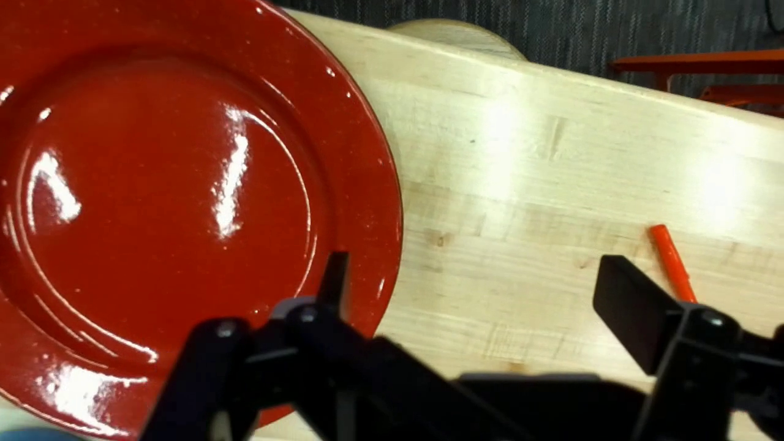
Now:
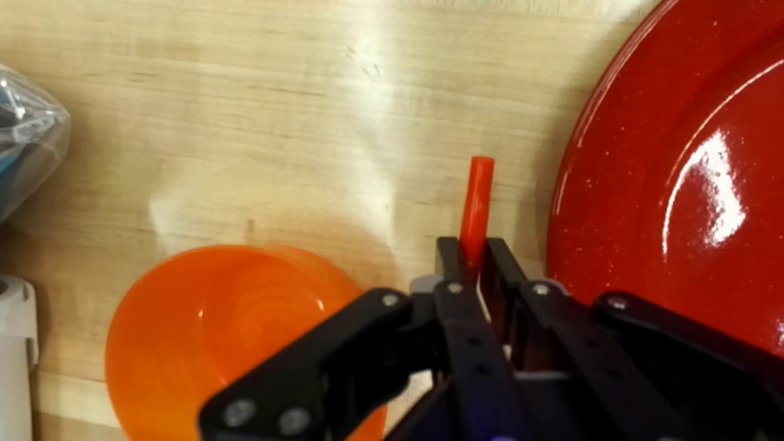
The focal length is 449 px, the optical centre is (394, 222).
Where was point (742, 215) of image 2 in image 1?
[79, 204]
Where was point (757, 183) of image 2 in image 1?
[85, 181]
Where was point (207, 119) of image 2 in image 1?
out of view
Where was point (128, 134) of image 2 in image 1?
out of view
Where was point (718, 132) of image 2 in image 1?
[45, 140]
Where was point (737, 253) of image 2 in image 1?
[81, 232]
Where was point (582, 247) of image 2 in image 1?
out of view
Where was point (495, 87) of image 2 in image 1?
out of view
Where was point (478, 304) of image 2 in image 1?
on the gripper
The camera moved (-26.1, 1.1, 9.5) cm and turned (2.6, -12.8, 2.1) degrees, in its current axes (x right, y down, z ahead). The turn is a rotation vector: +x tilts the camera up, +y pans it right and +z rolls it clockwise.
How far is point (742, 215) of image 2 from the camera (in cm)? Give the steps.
In image 1: (79, 204)
Lens distortion: small
With the camera's turn undone = (79, 204) rotated by (-2.6, 12.8, -2.1) degrees = (210, 234)
Disparity in x = 210 - 742 = -532 px
Pixels from centre = 210 - 394 = -184 px
Depth = (focal length * move right - pixels from centre * move ahead) / disparity = (449 * (-26.1) - (-184) * 9.5) / (-532) = (-11718.9 - (-1748)) / (-532) = -9970.9 / (-532) = 18.7 cm
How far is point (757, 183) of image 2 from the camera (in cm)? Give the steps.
In image 1: (85, 181)
Lens distortion: small
With the camera's turn undone = (85, 181) rotated by (-2.6, 12.8, -2.1) degrees = (215, 213)
Disparity in x = 215 - 757 = -542 px
Pixels from centre = 215 - 394 = -179 px
Depth = (focal length * move right - pixels from centre * move ahead) / disparity = (449 * (-26.1) - (-179) * 9.5) / (-542) = (-11718.9 - (-1700.5)) / (-542) = -10018.4 / (-542) = 18.5 cm
